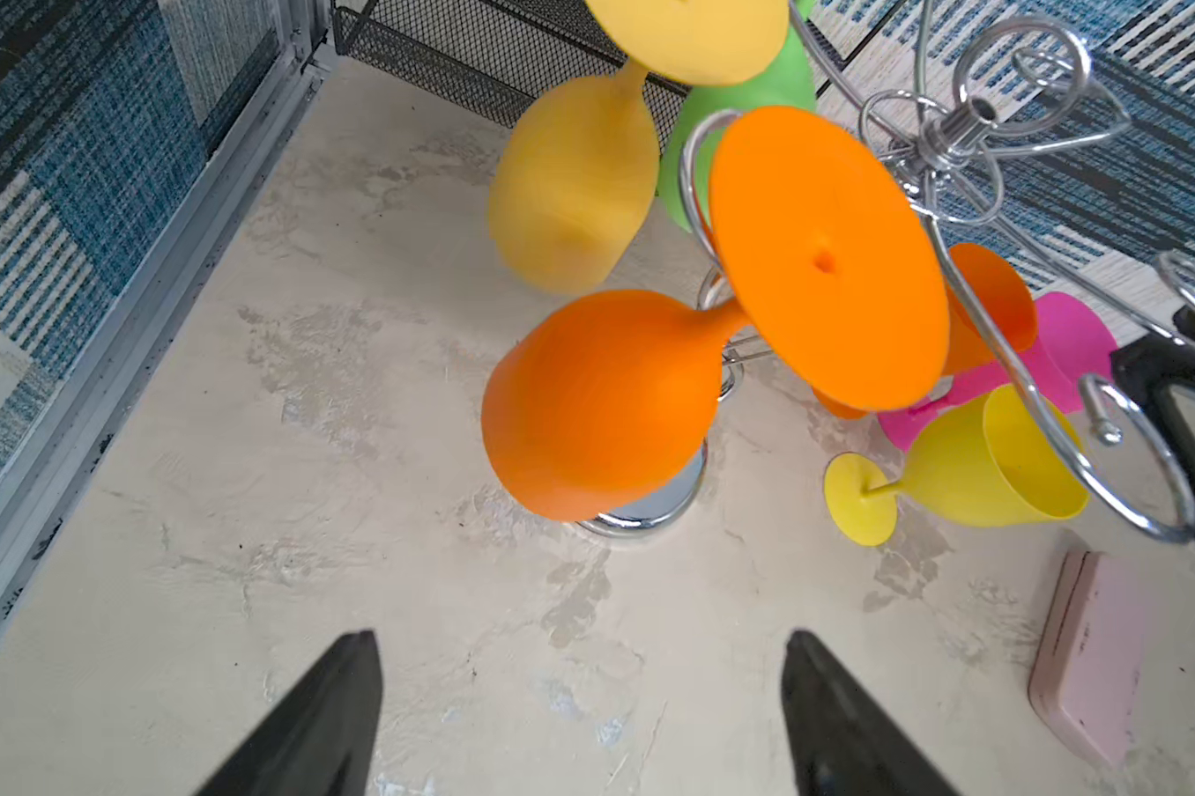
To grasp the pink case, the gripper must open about 87 millimetres.
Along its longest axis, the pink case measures 163 millimetres.
